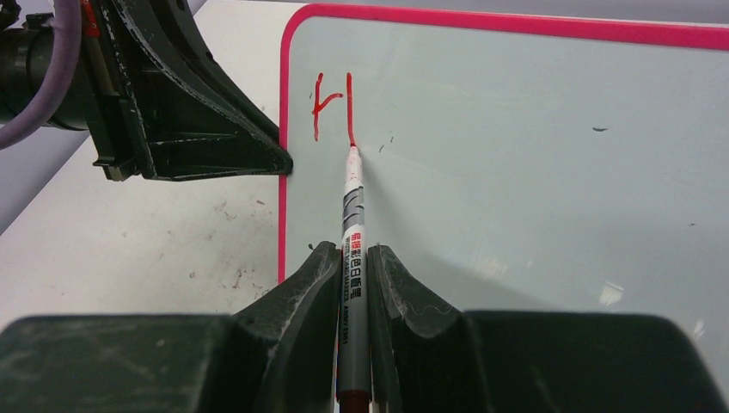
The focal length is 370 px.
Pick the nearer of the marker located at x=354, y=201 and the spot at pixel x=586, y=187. the spot at pixel x=586, y=187
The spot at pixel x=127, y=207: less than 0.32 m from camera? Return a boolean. false
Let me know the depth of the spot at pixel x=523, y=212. roughly 0.150 m
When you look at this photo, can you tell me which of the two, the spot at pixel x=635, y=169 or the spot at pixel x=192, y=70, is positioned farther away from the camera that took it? the spot at pixel x=192, y=70
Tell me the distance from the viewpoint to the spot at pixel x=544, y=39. roughly 0.129 m
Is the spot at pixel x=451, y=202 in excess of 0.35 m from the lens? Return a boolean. false
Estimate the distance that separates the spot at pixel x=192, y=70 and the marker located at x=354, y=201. roughly 0.130 m
